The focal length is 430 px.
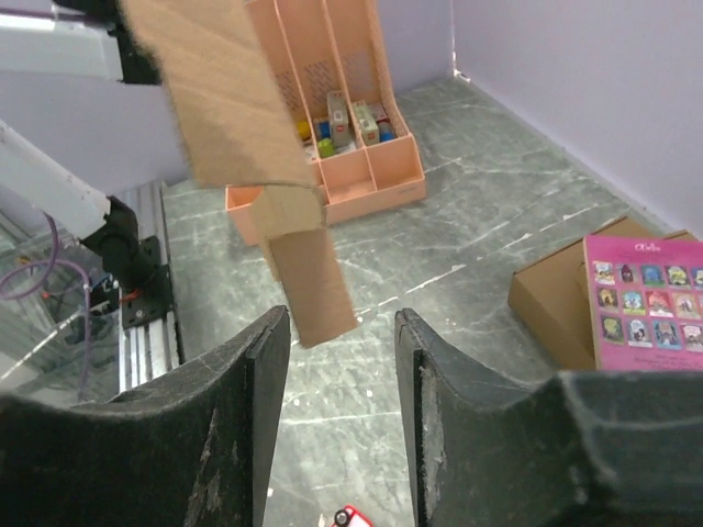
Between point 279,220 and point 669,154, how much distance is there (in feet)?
2.06

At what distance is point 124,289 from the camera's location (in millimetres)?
697

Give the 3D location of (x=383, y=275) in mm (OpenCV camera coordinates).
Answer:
(37, 22, 659)

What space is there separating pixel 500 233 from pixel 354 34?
47.7 cm

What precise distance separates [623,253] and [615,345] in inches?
4.85

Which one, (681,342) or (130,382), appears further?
(130,382)

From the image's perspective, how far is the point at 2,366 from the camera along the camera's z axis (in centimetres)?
78.2

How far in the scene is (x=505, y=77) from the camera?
85.5 cm

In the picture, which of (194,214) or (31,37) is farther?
(194,214)

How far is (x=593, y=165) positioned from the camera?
72.1 cm

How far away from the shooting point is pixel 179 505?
0.206 ft

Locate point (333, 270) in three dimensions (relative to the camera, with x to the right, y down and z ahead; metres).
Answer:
(-0.010, 0.004, 0.166)

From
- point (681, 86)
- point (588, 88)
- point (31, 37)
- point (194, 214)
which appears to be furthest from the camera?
point (194, 214)

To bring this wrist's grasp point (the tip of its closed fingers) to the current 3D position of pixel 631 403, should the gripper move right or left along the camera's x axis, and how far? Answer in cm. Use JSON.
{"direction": "right", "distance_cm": 2.4}

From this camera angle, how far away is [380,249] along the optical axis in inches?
27.33

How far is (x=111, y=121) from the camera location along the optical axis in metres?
0.83

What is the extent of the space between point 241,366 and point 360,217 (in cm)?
66.4

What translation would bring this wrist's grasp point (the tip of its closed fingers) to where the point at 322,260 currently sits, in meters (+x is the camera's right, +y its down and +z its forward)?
(-0.011, -0.017, 0.015)

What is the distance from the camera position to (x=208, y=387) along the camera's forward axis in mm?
78

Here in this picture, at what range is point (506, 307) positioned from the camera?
0.58 metres

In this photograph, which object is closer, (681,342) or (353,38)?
(681,342)

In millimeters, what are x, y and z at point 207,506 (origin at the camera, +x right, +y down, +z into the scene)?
(-25, 41, 71)

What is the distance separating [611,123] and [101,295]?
2.836ft

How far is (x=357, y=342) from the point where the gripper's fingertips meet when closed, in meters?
0.45

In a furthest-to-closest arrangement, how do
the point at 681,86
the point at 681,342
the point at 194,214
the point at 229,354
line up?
the point at 194,214 > the point at 681,86 > the point at 681,342 > the point at 229,354

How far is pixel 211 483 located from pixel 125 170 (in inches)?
38.95

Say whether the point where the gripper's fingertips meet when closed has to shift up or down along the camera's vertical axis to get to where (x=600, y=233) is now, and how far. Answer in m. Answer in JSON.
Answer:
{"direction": "up", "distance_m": 0.052}
